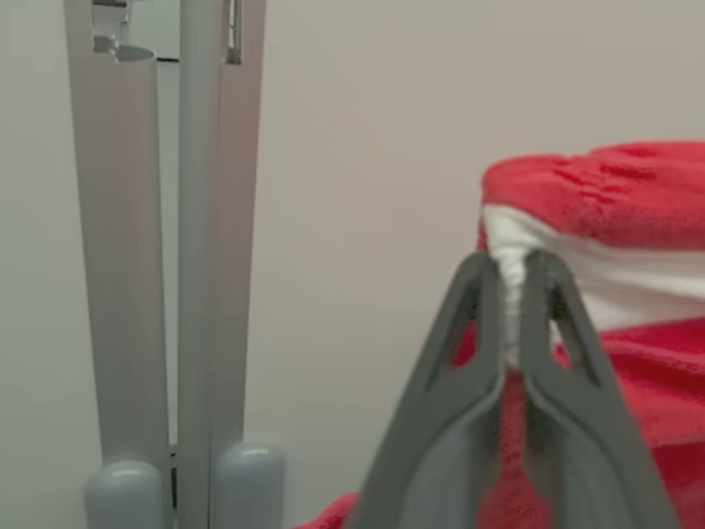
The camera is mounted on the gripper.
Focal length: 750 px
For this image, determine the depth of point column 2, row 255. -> Roughly 36.1 cm
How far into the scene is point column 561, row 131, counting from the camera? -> Roughly 38.3 cm
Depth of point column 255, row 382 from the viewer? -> Roughly 42.6 cm
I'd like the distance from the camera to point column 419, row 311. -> Roughly 42.5 cm
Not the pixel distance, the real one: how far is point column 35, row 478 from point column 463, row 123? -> Roughly 29.3 cm
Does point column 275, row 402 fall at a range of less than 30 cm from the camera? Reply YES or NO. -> NO
